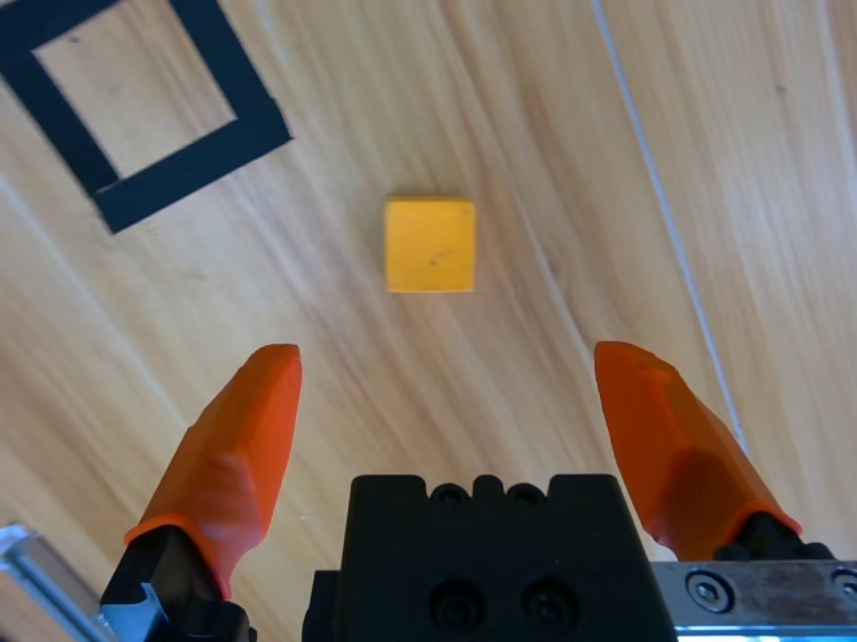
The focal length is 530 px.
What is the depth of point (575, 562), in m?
0.07
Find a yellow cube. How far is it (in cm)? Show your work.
Position in the image: (430, 230)
Opposite edges: (430, 198), (430, 290)
Apparent size = 290 - 198 = 92 px
True size ≈ 4.0 cm
Depth = focal length · true size / apparent size = 530 · 4.0 / 92 = 23.0 cm
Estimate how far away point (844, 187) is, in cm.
27.7
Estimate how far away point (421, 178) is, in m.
0.26
